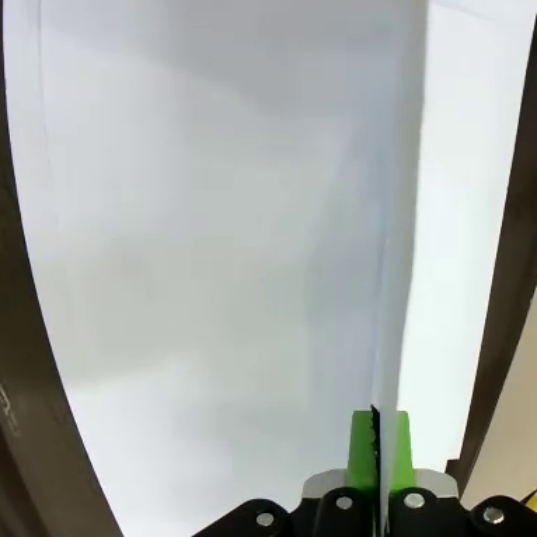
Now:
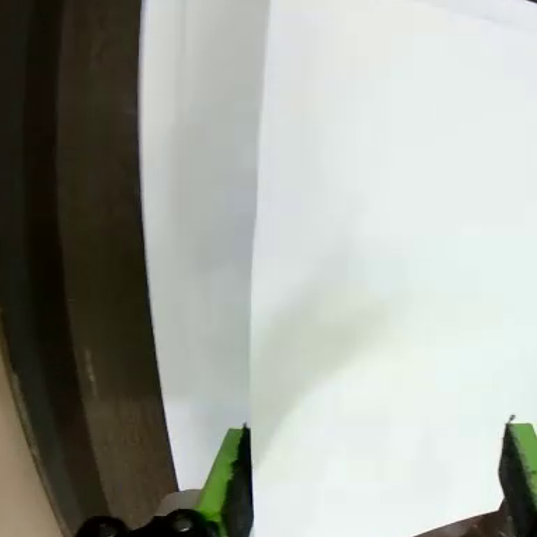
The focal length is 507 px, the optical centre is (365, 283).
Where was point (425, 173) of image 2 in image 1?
[296, 133]
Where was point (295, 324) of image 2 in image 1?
[183, 298]
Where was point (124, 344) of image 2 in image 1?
[19, 334]
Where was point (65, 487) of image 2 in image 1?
out of view
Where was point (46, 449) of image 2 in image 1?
out of view
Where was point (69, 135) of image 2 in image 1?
out of view
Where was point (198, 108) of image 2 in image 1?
[60, 94]
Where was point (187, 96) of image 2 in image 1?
[48, 83]
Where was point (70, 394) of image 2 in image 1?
out of view
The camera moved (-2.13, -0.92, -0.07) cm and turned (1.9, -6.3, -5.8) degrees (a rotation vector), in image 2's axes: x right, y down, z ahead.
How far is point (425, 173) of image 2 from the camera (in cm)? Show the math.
Match in image 1: (296, 133)
Lens distortion: small
Without the rotation = (296, 133) rotated by (-1.9, 6.3, 5.8) degrees = (367, 149)
Disparity in x = 367 - 425 = -58 px
Pixels from centre = 367 - 365 = 2 px
Depth = (focal length * move right - pixels from centre * move ahead) / disparity = (507 * (-2.13) - 2 * (-0.07)) / (-58) = (-1079.91 - (-0.14)) / (-58) = -1079.77 / (-58) = 18.6 cm
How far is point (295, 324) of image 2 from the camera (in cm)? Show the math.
Match in image 1: (183, 298)
Lens distortion: too large to triangulate
Depth by eye ~ 18.2 cm
